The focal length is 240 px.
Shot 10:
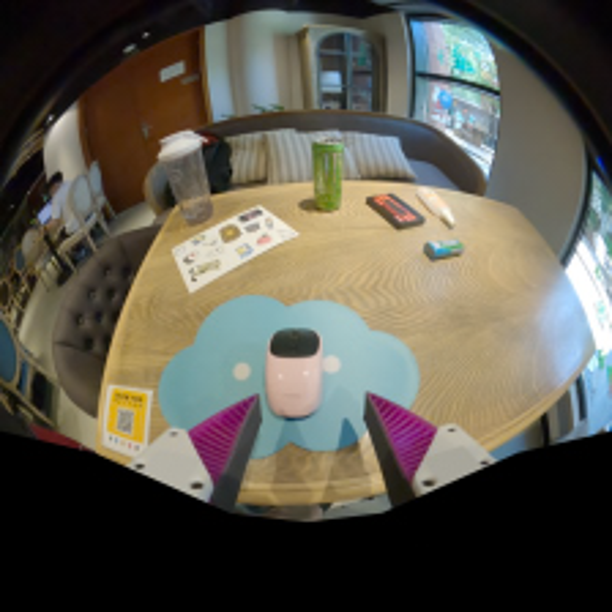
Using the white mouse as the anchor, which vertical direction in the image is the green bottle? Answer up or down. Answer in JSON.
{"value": "up"}
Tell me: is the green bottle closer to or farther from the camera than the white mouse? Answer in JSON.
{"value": "farther"}
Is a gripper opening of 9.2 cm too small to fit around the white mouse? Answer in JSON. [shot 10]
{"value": false}
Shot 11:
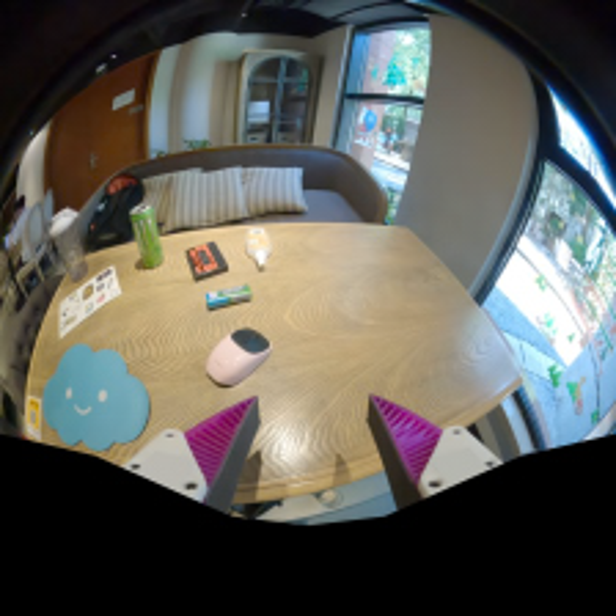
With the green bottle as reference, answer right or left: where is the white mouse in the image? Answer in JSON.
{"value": "right"}
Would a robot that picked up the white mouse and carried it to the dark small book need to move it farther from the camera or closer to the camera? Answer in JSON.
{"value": "farther"}
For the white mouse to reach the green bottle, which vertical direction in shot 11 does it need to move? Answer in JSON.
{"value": "up"}
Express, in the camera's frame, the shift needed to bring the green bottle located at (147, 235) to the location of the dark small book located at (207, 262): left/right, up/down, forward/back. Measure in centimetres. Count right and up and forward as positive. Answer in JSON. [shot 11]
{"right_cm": 13.3, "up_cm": -6.1, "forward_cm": 6.6}
